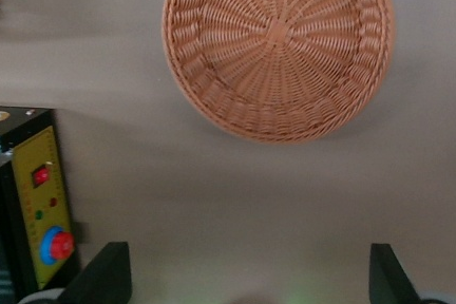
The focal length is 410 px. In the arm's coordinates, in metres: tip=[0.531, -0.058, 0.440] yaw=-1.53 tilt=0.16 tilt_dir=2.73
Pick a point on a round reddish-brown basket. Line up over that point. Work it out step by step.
Round reddish-brown basket: pixel (279, 10)
Spot straight below the gripper: (294, 62)
Error right in the image ≈ -0.019 m
Error up in the image ≈ 0.071 m
Image right, in the arm's axes = (cos(yaw), sin(yaw)) = (cos(-1.53), sin(-1.53)) = (0.041, -0.999)
Image up, in the arm's axes = (-sin(yaw), cos(yaw)) = (0.999, 0.041)
Move = error right * image right + error up * image up = -0.019 * (0.041, -0.999) + 0.071 * (0.999, 0.041) = (0.070, 0.022) m
Target = tip + move = (0.531, -0.058) + (0.070, 0.022) = (0.601, -0.036) m
Length of the move = sqrt(0.070^2 + 0.022^2) = 0.073 m
Lined up already (within 0.02 m)? 0.073 >= 0.02, so no
